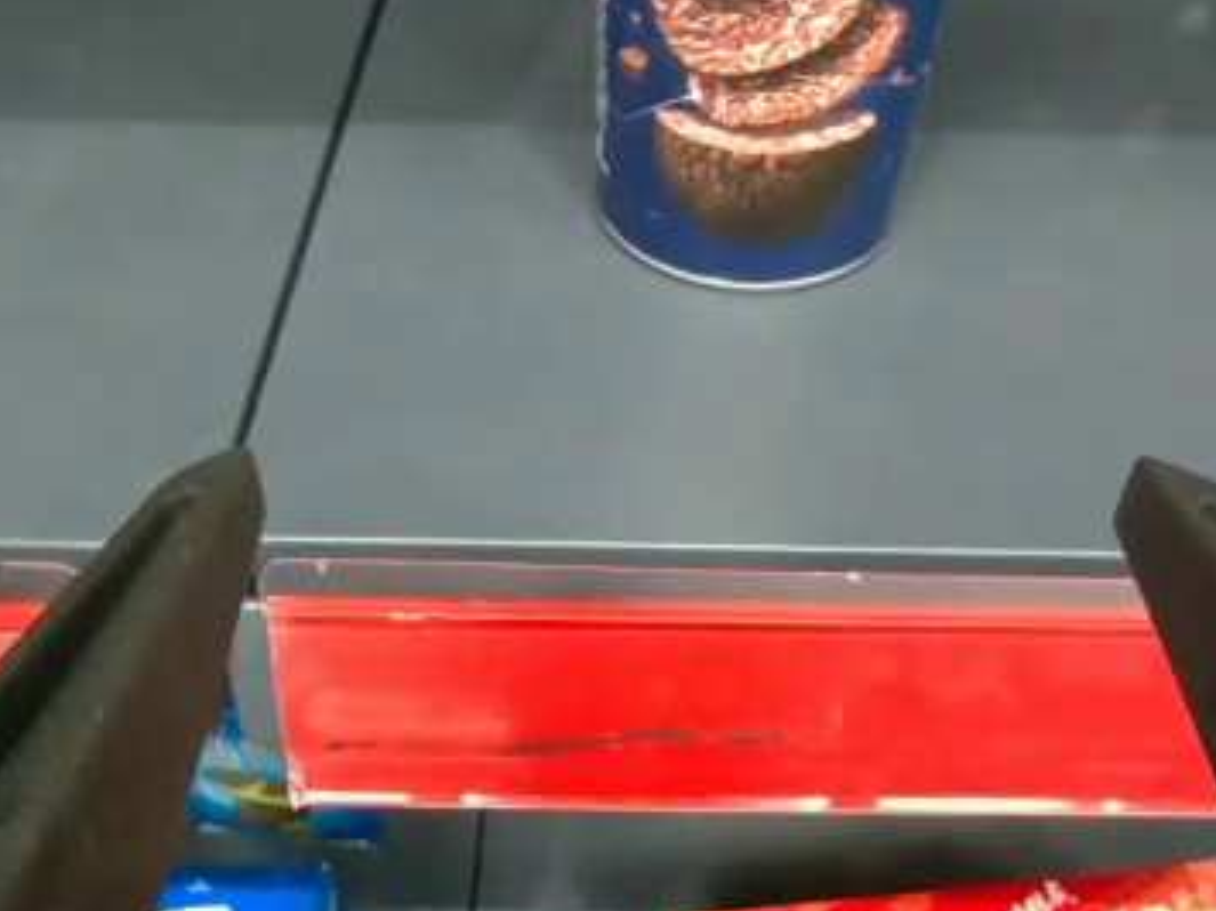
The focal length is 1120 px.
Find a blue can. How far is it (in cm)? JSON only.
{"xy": [772, 5], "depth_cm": 19.0}
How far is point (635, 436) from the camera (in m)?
0.207
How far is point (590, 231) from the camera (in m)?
0.245
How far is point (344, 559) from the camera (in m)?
0.192
